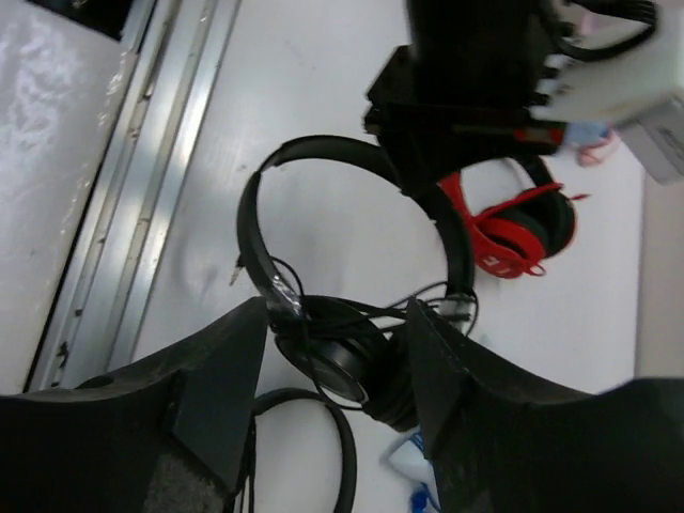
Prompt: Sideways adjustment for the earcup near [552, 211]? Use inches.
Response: Approximately 9.3 inches right.

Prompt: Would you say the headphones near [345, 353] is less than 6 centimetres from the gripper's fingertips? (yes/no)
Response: no

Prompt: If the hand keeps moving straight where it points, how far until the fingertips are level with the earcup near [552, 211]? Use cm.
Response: The earcup near [552, 211] is 26.9 centimetres ahead.

